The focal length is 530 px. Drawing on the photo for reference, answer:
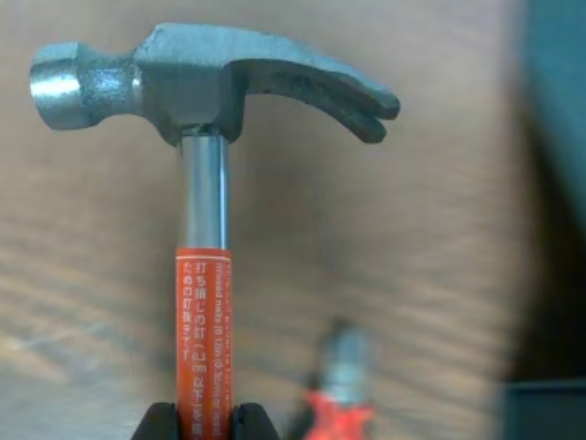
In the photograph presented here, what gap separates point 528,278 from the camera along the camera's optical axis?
9.83 inches

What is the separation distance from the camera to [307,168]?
246mm

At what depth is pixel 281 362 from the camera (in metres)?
0.215

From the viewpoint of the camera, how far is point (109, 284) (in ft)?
0.688

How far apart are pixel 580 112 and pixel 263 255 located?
0.576 feet

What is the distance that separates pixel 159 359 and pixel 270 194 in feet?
0.284

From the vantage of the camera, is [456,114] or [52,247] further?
[456,114]

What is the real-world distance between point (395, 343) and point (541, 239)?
0.086 metres

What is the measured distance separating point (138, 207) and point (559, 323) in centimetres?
19.0

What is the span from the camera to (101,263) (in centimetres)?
21.2

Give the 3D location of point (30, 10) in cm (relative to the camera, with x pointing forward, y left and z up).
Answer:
(24.4, 12.8, 10.2)

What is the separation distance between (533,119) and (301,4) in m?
0.127

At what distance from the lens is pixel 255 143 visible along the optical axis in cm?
24.5

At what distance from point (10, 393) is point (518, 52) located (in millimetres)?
287

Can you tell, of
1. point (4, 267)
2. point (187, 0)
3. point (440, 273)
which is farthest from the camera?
point (187, 0)

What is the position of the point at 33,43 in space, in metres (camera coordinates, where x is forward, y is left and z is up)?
(0.238, 0.124, 0.085)

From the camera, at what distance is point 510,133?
0.273m

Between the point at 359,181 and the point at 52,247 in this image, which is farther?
the point at 359,181

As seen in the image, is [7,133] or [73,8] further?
[73,8]

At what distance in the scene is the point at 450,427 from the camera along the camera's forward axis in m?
0.221

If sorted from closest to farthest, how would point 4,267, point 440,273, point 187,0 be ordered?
point 4,267 → point 440,273 → point 187,0

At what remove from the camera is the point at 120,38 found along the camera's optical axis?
249 millimetres

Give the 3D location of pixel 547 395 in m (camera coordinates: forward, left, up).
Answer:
(0.198, -0.089, -0.062)
